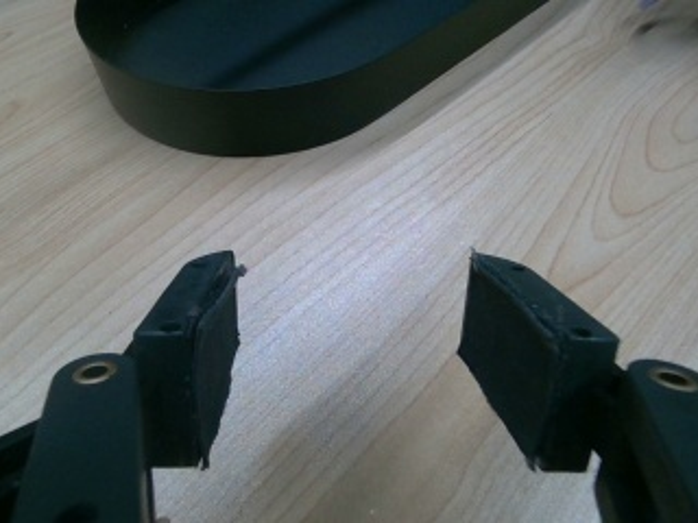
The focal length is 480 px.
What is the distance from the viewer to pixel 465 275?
15.7 cm

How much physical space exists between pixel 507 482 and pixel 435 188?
10.0cm

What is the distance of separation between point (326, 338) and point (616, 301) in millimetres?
90

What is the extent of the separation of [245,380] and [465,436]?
6.2 centimetres

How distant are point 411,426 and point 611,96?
170 millimetres

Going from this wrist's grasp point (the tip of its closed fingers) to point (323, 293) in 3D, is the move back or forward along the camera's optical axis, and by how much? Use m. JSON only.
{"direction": "forward", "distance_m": 0.037}

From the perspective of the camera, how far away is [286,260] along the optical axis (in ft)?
0.516

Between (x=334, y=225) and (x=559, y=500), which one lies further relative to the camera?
(x=334, y=225)

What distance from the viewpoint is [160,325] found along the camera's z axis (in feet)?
0.234

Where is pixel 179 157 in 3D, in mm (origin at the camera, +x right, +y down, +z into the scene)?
(-67, -41, 183)

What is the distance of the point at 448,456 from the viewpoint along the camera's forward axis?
0.125 metres

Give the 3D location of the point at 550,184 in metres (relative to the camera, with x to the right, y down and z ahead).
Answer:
(0.074, -0.029, 0.181)

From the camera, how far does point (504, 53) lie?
228 millimetres

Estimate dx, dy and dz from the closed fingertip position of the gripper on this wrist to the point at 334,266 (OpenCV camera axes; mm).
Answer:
(-4, -6, 43)

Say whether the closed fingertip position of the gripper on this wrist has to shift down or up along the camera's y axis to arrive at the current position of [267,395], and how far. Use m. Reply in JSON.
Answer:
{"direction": "down", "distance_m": 0.030}

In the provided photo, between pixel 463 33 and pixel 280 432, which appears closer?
pixel 280 432

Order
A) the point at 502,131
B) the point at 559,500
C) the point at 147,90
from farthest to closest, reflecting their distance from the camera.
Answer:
the point at 502,131, the point at 147,90, the point at 559,500

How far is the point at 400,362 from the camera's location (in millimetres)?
139

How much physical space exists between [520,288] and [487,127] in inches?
5.12

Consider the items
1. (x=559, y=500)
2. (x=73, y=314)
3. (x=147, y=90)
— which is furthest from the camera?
(x=147, y=90)

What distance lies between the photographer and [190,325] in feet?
0.236

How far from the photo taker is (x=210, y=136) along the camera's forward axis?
176 millimetres

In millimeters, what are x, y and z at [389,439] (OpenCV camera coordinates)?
(10, 47, 126)

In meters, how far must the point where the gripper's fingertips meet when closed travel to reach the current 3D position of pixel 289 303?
0.039

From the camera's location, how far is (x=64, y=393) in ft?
0.200

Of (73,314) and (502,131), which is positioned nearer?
(73,314)

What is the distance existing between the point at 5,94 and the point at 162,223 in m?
0.117
